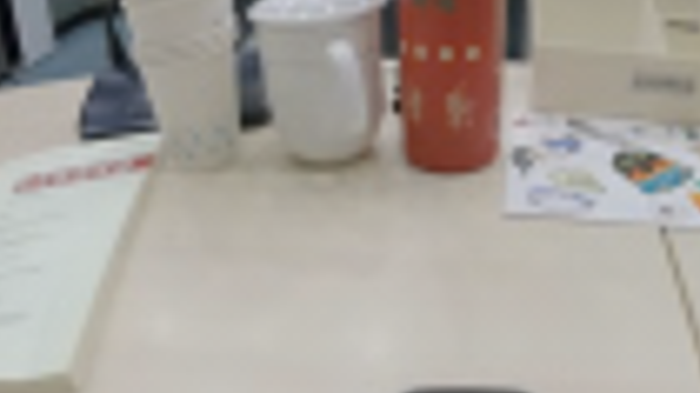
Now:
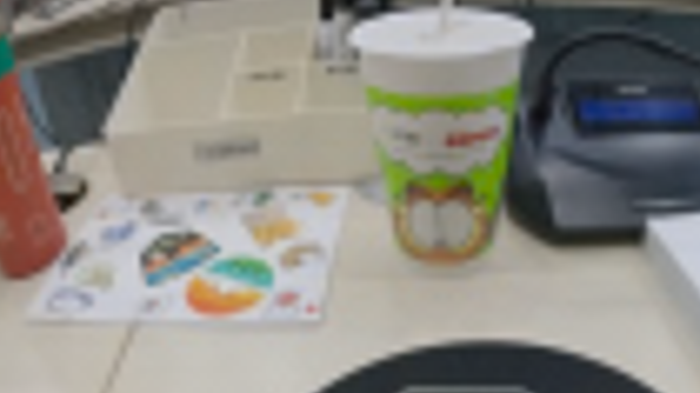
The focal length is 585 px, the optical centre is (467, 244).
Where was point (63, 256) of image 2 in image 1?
[505, 157]
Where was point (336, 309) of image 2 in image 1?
out of view
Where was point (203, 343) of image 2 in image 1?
out of view
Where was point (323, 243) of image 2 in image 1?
out of view
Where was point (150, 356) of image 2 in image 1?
out of view
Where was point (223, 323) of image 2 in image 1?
out of view
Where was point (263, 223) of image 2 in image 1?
out of view
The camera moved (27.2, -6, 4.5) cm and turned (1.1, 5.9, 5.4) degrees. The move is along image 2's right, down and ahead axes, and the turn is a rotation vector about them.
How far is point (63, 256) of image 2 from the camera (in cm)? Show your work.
Match in image 1: (505, 157)
Lens distortion: too large to triangulate
Depth by eye ≈ 35.0 cm
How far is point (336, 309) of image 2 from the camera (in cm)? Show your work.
Match in image 1: out of view, so can't triangulate
Depth by eye ≈ 31.4 cm
